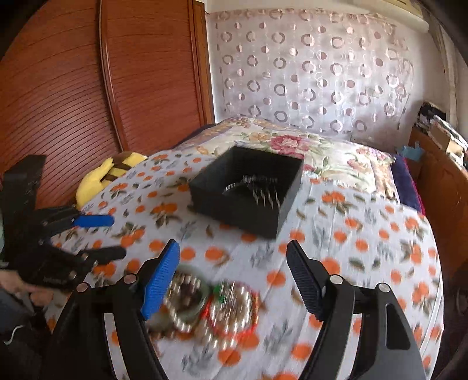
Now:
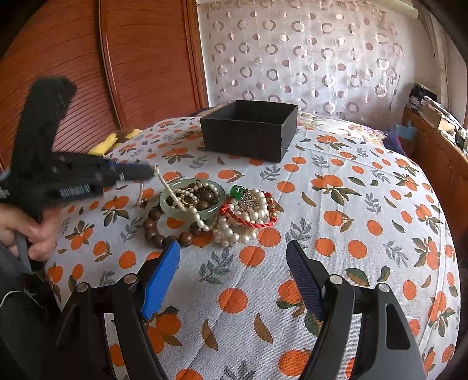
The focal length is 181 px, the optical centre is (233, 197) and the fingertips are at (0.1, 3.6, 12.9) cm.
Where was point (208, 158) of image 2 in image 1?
[197, 226]
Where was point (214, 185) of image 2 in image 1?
[197, 277]
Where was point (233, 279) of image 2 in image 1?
[210, 374]
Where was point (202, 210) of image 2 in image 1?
[183, 312]
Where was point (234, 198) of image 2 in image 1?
[216, 300]
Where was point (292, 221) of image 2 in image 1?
[274, 324]
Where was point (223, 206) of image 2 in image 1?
[204, 309]
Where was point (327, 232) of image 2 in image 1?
[309, 335]
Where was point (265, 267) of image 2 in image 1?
[239, 367]
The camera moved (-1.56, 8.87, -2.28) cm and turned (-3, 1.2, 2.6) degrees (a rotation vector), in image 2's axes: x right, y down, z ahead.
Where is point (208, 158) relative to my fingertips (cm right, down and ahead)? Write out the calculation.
In image 1: (197, 226)
Lens distortion: small
With the camera's turn undone = (197, 226) rotated by (3, -1.2, -2.6) degrees = (194, 218)
Disparity in y = 218 − 158 = 60 px
Pixels from centre = 218 − 197 = 21 px
Depth = (focal length × move down − pixels from centre × move ahead) ÷ disparity = (181 × 8.87 − 21 × (-2.28)) ÷ 60 = (1605.47 − (-47.88)) ÷ 60 = 1653.35 ÷ 60 = 27.6 cm
Right of the camera = (x − centre x) × depth ÷ focal length = (208 − 233) × 27.6 ÷ 181 = -3.8 cm
Down from the camera = (y − centre y) × depth ÷ focal length = (158 − 197) × 27.6 ÷ 181 = -5.9 cm
From the fingertips = (right, down, depth) − fingertips = (-3.8, -5.9, 27.6) − (0.1, 3.6, 12.9) = (-3.9, -9.5, 14.7) cm
Between the fingers? no
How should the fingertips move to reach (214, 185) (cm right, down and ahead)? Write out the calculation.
In image 1: (197, 277)
Lens distortion: too large to triangulate
Depth by eye ≈ 19.5 cm
Right of the camera = (x − centre x) × depth ÷ focal length = (214 − 233) × 19.5 ÷ 181 = -2.0 cm
Down from the camera = (y − centre y) × depth ÷ focal length = (185 − 197) × 19.5 ÷ 181 = -1.3 cm
From the fingertips = (right, down, depth) − fingertips = (-2.0, -1.3, 19.5) − (0.1, 3.6, 12.9) = (-2.1, -4.9, 6.6) cm
Between the fingers? no
